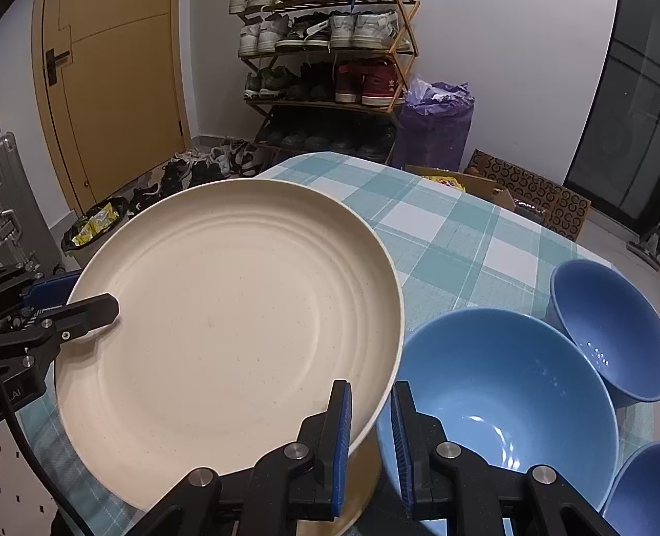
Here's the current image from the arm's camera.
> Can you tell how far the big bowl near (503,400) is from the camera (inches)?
The big bowl near (503,400) sits about 8.3 in away.
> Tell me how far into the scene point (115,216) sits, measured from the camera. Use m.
Maybe 0.835 m.
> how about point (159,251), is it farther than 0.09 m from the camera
yes
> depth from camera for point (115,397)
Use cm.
13.6 cm.
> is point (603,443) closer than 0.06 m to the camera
no
